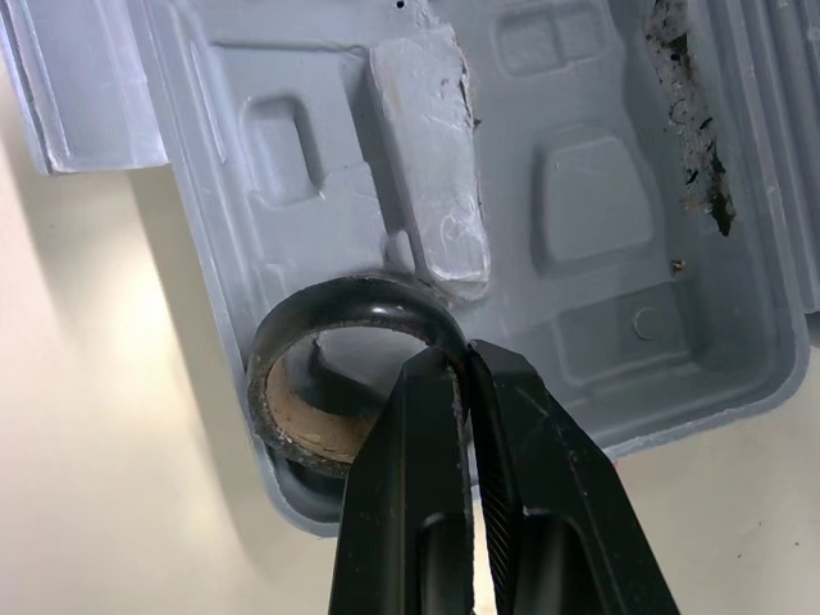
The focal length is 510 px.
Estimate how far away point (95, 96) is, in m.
0.091
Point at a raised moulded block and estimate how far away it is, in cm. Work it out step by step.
Position in the image: (431, 165)
Endpoints: (410, 38), (477, 296)
Span in the image = √((477 - 410)² + (296 - 38)²) = 267 px
Real span ≈ 5.8 cm
Distance from the camera = focal length × real span / span in the image = 510 × 5.8 / 267 = 11.1 cm
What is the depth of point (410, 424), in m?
0.070
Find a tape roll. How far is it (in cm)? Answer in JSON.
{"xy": [320, 308], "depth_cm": 8.2}
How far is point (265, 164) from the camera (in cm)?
11.3
